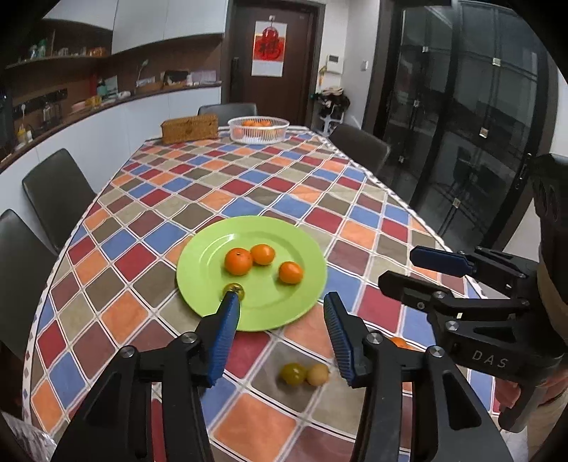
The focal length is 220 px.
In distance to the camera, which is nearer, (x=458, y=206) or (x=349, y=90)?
(x=458, y=206)

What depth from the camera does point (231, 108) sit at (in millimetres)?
1101

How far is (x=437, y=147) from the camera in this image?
107.6cm

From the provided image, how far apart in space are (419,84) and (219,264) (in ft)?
5.967

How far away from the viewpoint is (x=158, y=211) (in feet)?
1.377

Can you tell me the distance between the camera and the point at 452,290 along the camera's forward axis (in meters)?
0.317

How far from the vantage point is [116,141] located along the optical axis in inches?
48.98

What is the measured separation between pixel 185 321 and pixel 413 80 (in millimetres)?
1965

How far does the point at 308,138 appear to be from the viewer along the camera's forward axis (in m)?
0.933

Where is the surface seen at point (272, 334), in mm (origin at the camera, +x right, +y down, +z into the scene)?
(-12, 113, 250)

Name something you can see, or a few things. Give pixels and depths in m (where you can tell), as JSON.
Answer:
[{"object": "white basket", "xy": [258, 139], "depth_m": 0.814}, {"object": "small green fruit", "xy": [234, 290]}, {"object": "green plate", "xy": [213, 249], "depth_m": 0.337}, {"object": "woven box", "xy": [190, 128], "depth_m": 0.776}, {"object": "checkered tablecloth", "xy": [249, 185], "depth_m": 0.525}]

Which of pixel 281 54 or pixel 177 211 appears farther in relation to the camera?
pixel 281 54

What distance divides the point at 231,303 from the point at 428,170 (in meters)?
1.602

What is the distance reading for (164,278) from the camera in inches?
11.60

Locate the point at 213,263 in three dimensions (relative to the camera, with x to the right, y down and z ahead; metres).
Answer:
(-0.103, 0.033, 0.319)

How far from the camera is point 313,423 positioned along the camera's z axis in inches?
6.65

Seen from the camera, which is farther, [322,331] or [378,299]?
[378,299]

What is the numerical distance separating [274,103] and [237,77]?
1.686 feet
